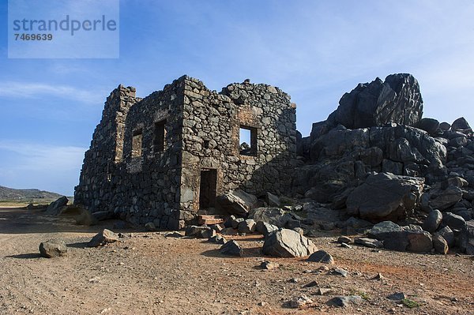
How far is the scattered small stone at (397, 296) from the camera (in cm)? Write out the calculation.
Edge pixels: (386, 297), (406, 297)
Actual size ≈ 25.5 cm
Apparent size = 406 − 386 = 20 px
Focal length ≈ 330 px
Depth = focal length × actual size / apparent size = 330 × 25.5 / 20 = 420.8 cm
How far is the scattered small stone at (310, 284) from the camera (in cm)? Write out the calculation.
Edge pixels: (304, 285), (317, 282)
Actual size ≈ 20.8 cm
Apparent size = √((317 − 304)² + (285 − 282)²) = 13 px
Depth = focal length × actual size / apparent size = 330 × 20.8 / 13 = 528.0 cm
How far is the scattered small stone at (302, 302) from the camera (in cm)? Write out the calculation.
Edge pixels: (288, 305), (313, 300)
Actual size ≈ 31.8 cm
Apparent size = √((313 − 288)² + (305 − 300)²) = 25 px
Depth = focal length × actual size / apparent size = 330 × 31.8 / 25 = 419.8 cm
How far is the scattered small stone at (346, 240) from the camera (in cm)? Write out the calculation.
Edge pixels: (337, 240), (353, 241)
Actual size ≈ 40.8 cm
Apparent size = √((353 − 337)² + (241 − 240)²) = 16 px
Depth = focal length × actual size / apparent size = 330 × 40.8 / 16 = 841.5 cm
